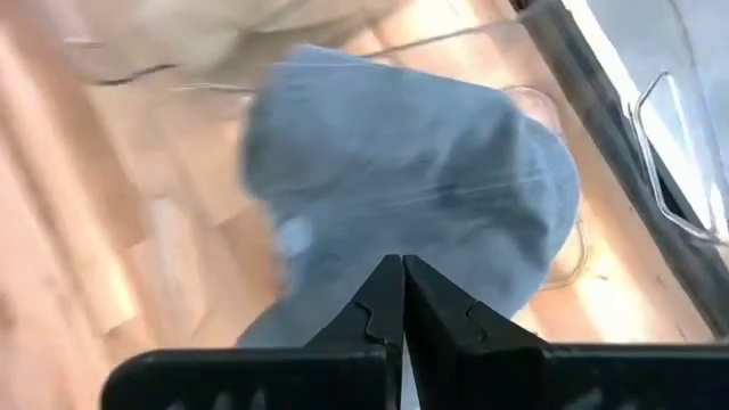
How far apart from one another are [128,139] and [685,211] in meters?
0.406

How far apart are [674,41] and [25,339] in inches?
21.33

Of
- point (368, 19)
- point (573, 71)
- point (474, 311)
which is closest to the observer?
point (474, 311)

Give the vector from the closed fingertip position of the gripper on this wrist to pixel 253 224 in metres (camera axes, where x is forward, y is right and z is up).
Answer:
(0.175, -0.101, 0.003)

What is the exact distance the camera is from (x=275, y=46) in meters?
0.286

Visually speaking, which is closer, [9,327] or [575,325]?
[575,325]

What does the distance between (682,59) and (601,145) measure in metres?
0.078

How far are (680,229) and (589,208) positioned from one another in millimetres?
53

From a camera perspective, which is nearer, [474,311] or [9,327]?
[474,311]

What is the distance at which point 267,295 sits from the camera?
0.281 m

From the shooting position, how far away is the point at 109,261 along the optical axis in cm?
29.6

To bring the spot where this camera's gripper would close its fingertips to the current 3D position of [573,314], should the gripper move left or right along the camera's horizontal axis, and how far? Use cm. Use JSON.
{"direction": "right", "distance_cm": 13.0}

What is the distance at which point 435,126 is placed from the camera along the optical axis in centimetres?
15.9

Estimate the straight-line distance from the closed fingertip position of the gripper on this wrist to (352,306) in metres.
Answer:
0.040

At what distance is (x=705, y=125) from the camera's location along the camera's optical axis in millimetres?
244

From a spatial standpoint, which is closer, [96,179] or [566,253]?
[566,253]

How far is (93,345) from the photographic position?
29.5cm

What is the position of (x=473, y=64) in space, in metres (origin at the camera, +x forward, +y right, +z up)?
(0.268, 0.074, 0.102)

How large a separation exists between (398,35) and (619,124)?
6.45 inches

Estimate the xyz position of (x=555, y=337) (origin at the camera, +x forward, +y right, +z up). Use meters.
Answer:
(0.255, 0.128, -0.092)

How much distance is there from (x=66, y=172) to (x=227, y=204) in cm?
14.4

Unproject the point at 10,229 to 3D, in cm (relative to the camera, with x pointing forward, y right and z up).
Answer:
(30.7, -30.3, -2.1)

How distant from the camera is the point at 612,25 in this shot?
0.241 metres

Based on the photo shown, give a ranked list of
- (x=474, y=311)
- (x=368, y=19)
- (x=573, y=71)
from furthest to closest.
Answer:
(x=368, y=19) → (x=573, y=71) → (x=474, y=311)

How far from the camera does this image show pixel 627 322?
0.817ft

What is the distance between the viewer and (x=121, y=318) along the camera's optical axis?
29.4 centimetres

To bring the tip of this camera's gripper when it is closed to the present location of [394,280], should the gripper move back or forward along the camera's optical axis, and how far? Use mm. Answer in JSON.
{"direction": "back", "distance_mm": 24}
